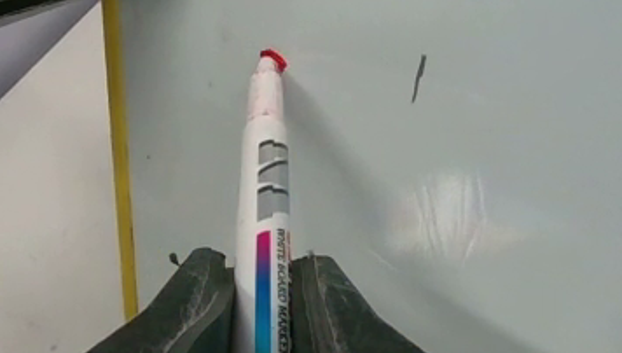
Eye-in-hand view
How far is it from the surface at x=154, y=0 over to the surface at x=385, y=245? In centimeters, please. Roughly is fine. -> 9 cm
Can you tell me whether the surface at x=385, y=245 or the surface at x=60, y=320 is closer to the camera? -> the surface at x=385, y=245
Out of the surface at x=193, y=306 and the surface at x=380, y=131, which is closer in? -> the surface at x=193, y=306
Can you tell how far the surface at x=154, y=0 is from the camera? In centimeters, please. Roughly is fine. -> 21 cm
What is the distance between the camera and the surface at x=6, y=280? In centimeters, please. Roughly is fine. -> 44 cm
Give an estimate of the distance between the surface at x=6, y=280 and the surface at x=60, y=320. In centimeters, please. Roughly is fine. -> 5 cm
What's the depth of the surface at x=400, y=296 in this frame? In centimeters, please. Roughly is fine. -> 19 cm
